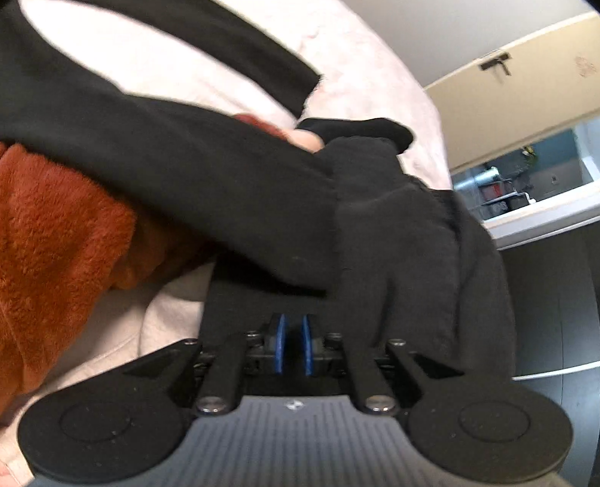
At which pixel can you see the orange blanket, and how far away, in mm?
(54, 233), 113 mm

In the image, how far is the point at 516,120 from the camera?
1.550m

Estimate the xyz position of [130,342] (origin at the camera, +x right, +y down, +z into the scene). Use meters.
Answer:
(-0.153, 0.088, 0.214)

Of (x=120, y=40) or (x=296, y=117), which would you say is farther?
(x=296, y=117)

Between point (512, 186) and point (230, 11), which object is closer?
point (230, 11)

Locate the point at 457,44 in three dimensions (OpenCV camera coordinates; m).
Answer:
(1.067, -1.360, 1.369)

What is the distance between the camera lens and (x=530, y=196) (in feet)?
9.975

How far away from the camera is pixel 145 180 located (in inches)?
5.88

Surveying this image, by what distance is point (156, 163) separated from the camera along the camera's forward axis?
0.523 feet

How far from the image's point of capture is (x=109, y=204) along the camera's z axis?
138 millimetres

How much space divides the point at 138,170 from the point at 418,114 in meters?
1.048

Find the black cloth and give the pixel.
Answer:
(233, 180)

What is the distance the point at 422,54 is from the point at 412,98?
103.3cm

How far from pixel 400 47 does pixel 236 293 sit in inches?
82.37

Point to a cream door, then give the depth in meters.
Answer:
[511,100], 1.449 meters

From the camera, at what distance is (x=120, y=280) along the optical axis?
17.3 centimetres

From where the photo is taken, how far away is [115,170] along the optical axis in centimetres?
13.8

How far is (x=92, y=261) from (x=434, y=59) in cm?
217.7

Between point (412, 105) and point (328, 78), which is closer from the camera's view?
point (328, 78)

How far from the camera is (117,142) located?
0.149 meters
